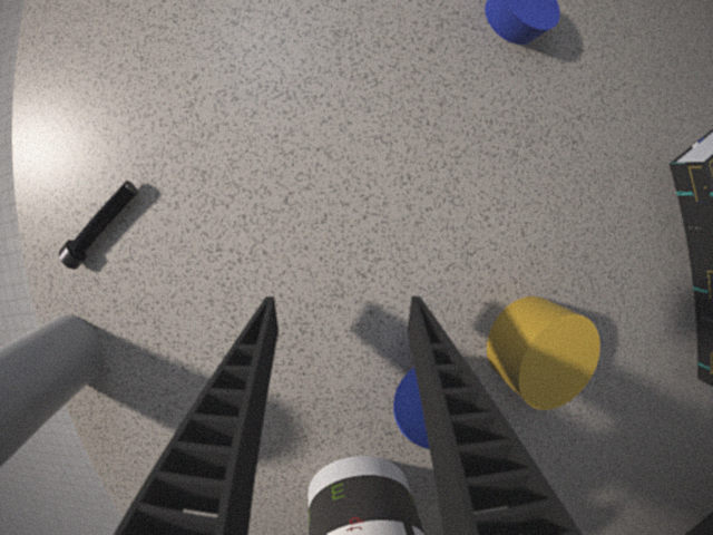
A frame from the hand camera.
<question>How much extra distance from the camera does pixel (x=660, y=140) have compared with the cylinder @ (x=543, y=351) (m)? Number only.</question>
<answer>0.025</answer>
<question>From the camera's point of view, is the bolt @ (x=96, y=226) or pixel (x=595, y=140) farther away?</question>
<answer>pixel (x=595, y=140)</answer>
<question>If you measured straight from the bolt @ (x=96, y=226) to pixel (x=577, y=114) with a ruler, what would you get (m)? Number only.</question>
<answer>0.230</answer>
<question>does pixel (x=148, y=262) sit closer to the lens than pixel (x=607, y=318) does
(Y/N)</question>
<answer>Y</answer>
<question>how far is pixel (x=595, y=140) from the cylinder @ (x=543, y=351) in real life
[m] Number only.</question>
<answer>0.112</answer>
